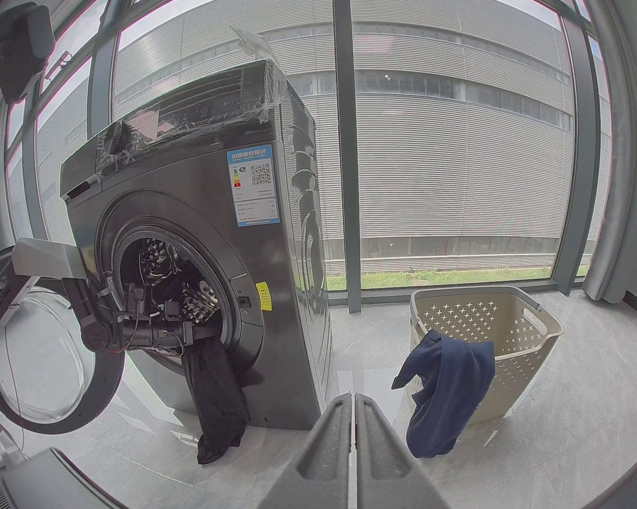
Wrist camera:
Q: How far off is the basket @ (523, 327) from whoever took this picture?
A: 0.470 m
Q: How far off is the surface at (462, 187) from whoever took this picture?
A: 0.983 m
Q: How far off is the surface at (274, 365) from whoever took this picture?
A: 0.436 m
